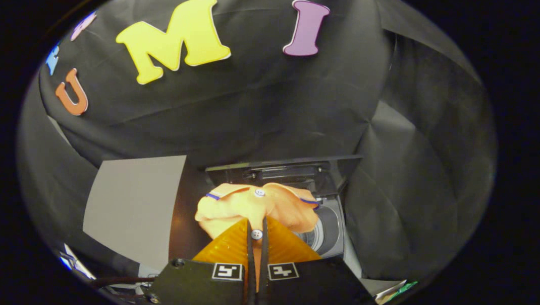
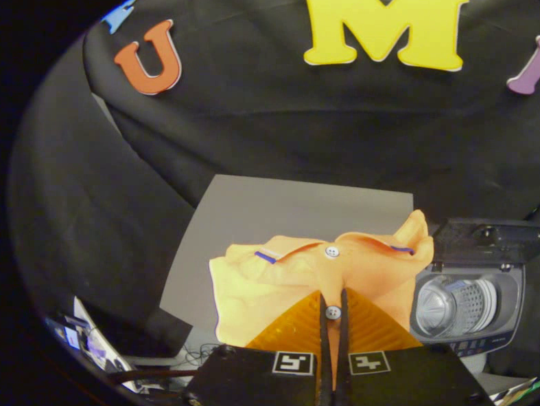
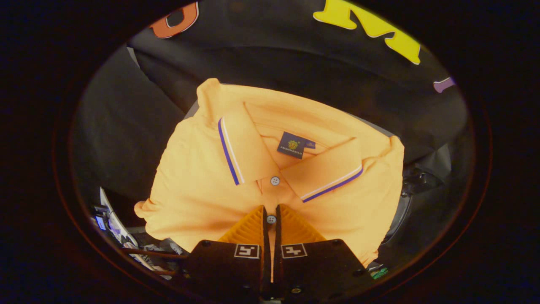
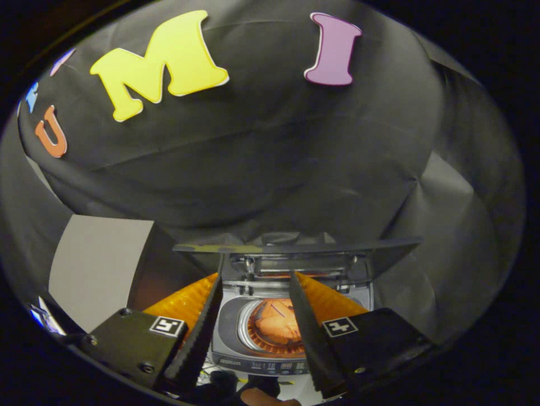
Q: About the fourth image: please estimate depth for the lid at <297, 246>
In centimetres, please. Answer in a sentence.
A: Measured from the camera, the lid at <297, 246> is 21 centimetres away.
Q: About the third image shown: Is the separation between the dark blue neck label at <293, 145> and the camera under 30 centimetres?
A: Yes
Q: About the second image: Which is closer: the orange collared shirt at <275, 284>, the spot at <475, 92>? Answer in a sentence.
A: Of the orange collared shirt at <275, 284> and the spot at <475, 92>, the lower depth value goes to the orange collared shirt at <275, 284>.
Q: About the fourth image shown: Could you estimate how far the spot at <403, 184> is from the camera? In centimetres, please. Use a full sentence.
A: The distance between the camera and the spot at <403, 184> comes out to 51 centimetres.
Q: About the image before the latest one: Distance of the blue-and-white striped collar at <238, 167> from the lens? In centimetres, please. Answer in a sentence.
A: Along the camera's viewing axis, the blue-and-white striped collar at <238, 167> is 14 centimetres out.
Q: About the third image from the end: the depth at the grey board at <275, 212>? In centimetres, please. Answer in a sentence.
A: The z-distance from the camera to the grey board at <275, 212> is 33 centimetres.
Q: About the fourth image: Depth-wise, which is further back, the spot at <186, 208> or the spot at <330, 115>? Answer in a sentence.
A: As for the spot at <186, 208> and the spot at <330, 115>, the farther away is the spot at <186, 208>.
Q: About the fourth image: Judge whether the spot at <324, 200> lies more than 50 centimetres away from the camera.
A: Yes
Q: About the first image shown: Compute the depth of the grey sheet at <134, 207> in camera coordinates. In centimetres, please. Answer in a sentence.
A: The camera sees the grey sheet at <134, 207> at a depth of 23 centimetres.
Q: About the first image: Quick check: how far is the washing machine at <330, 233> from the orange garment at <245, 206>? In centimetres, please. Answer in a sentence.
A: distance from the washing machine at <330, 233> to the orange garment at <245, 206> is roughly 45 centimetres
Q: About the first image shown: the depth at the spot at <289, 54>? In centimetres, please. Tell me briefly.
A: The depth of the spot at <289, 54> is 48 centimetres.
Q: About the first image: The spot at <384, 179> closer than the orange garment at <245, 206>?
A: No
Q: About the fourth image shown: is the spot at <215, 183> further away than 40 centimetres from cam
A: Yes
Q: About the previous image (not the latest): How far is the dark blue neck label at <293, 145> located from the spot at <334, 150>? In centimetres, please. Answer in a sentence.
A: The distance separating the dark blue neck label at <293, 145> and the spot at <334, 150> is roughly 5 centimetres.
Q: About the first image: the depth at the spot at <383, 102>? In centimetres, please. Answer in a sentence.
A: The z-distance from the camera to the spot at <383, 102> is 52 centimetres.
